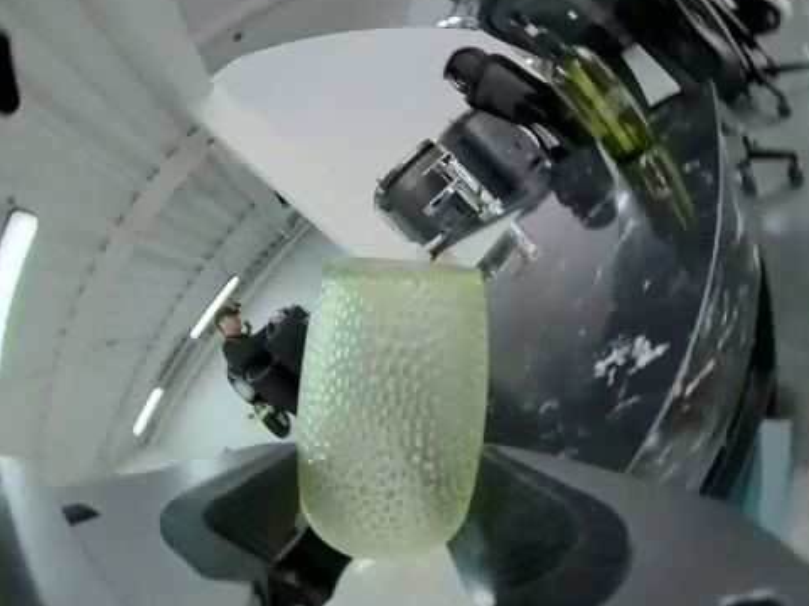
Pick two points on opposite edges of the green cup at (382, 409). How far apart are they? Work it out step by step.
Actual size ≈ 5.7 cm
Endpoints: (299, 402), (484, 419)
Size in pixels = sqrt((484 - 299)^2 + (419 - 402)^2) = 186 px
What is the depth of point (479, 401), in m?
0.071
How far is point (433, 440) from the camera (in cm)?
6.7
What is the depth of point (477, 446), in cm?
7.0
